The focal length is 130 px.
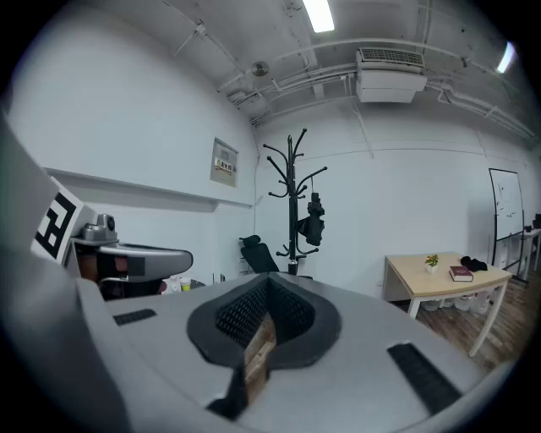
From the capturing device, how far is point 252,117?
194.9cm

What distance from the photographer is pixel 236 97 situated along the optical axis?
1464mm

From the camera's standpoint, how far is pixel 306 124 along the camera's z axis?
1755mm

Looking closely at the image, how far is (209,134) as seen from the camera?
1.238 meters

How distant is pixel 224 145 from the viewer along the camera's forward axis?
1482mm

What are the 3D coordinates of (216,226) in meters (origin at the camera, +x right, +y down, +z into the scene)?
(-0.628, 0.175, 1.429)

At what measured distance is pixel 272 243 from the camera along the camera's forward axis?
74.30 inches

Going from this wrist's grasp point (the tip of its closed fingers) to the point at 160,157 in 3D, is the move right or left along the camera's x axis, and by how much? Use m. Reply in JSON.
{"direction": "left", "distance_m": 0.887}

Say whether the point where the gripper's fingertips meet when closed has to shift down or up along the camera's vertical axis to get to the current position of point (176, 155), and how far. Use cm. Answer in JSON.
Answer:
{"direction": "up", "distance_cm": 55.1}

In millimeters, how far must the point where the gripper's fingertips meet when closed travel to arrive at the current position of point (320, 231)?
605

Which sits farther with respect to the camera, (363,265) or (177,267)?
(363,265)

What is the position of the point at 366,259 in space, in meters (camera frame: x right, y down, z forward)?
(1.204, 0.599, 1.317)

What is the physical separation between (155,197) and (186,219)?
35.7cm

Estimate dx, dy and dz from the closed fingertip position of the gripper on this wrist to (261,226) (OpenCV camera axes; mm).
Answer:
(-129, 182, 1893)

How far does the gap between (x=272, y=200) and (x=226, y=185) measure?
0.741 m

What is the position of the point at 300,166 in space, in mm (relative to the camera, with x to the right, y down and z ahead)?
(446, -666, 1790)

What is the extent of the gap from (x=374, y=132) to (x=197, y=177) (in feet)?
7.603

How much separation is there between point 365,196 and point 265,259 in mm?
1540

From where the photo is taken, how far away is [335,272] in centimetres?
147.2

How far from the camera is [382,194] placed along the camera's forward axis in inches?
50.64

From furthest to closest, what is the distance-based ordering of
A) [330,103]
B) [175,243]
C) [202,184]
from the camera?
[330,103] → [202,184] → [175,243]

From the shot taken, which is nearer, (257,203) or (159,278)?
(159,278)

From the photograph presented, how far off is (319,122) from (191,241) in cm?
234.9

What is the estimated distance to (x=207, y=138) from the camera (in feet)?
4.003

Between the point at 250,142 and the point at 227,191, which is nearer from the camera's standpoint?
the point at 227,191

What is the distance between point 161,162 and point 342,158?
6.649 feet

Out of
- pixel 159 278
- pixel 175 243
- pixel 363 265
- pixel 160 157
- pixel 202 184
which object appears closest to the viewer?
pixel 159 278
